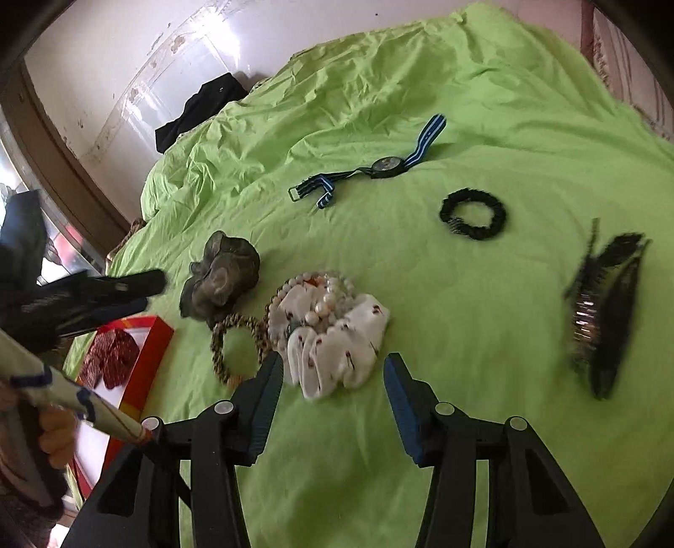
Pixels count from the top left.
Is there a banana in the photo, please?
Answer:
No, there isn't.
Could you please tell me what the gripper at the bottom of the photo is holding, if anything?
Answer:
The gripper's jaws are open and it isn't holding anything.
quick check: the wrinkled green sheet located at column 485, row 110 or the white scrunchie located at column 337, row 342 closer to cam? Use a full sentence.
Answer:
Between the wrinkled green sheet located at column 485, row 110 and the white scrunchie located at column 337, row 342, the one closer to the camera is the white scrunchie.
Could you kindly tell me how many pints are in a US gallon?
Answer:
There are eight pints in a US gallon.
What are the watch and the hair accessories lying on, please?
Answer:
A wrinkled green sheet.
